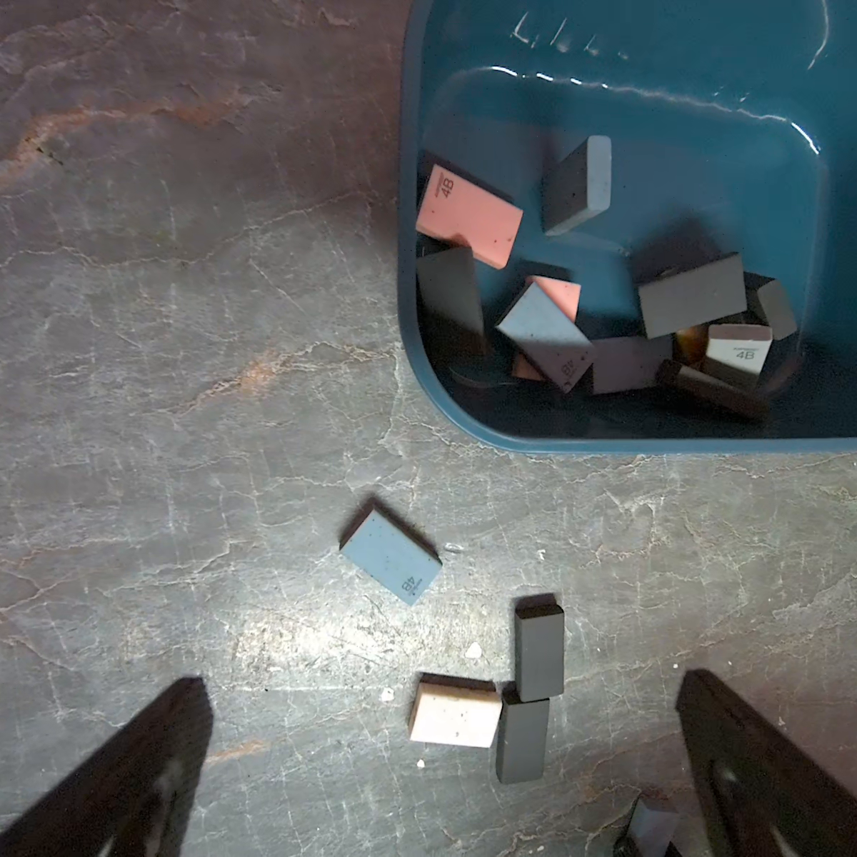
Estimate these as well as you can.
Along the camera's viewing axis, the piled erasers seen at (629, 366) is 24 cm out.
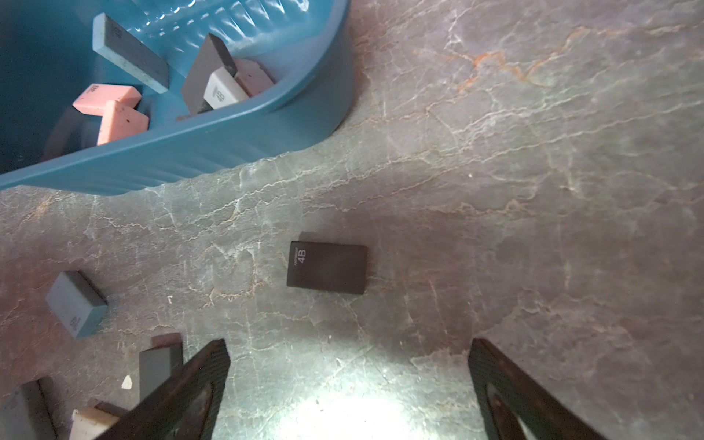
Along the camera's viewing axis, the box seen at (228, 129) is 11 cm out.
